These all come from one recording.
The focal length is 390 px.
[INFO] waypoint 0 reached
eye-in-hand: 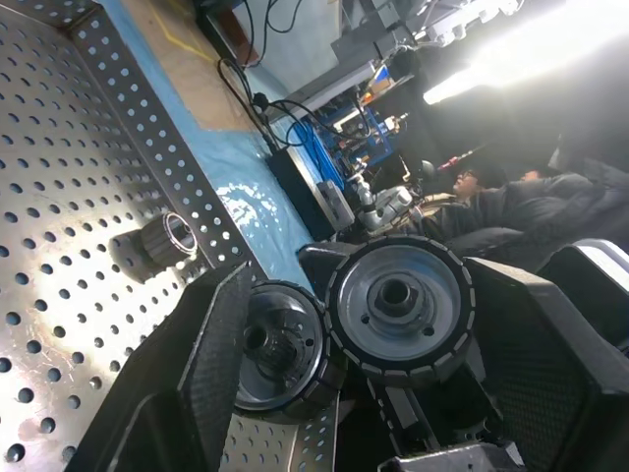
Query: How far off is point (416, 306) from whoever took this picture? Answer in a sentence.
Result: It's 4 inches away.
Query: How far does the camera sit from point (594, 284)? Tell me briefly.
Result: Looks like 6 inches.
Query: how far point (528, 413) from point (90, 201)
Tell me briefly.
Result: Looks like 10 inches.
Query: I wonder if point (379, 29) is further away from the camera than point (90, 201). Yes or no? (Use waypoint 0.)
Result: Yes.
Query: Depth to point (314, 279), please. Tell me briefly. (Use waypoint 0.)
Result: Roughly 6 inches.
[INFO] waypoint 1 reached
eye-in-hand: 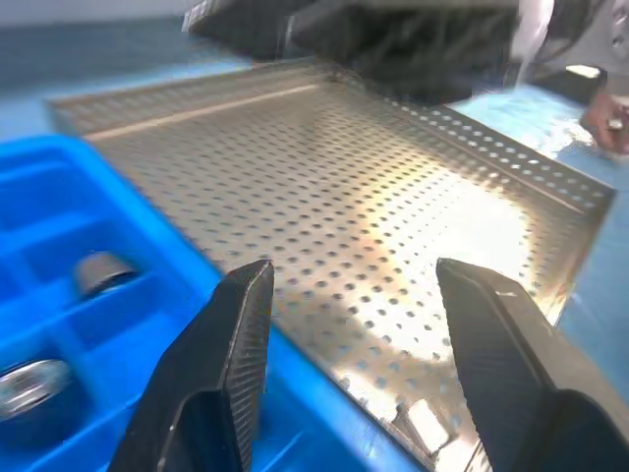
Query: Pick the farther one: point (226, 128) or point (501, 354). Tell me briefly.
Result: Point (226, 128).
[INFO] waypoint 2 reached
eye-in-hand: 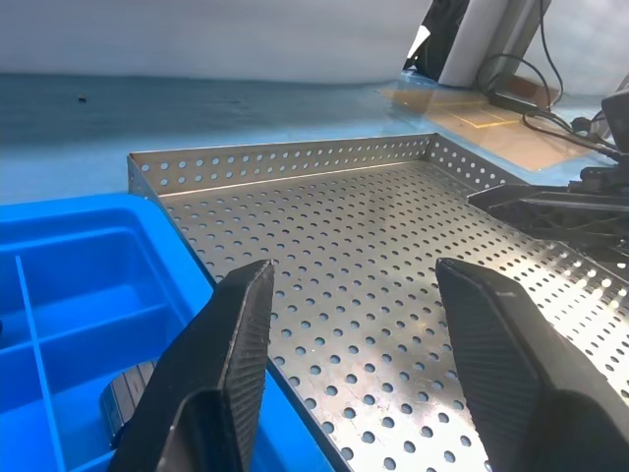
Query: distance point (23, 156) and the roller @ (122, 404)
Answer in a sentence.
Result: It comes to 11 inches.
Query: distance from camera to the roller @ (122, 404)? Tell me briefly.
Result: 5 inches or so.
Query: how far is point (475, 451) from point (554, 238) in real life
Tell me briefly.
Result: ~6 inches
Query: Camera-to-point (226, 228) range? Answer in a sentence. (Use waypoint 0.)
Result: The depth is 13 inches.
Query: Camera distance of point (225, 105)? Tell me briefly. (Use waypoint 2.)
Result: About 20 inches from the camera.
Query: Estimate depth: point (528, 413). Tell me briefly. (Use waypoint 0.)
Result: 3 inches from the camera.
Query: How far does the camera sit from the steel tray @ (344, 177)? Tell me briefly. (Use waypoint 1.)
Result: Somewhere near 15 inches.
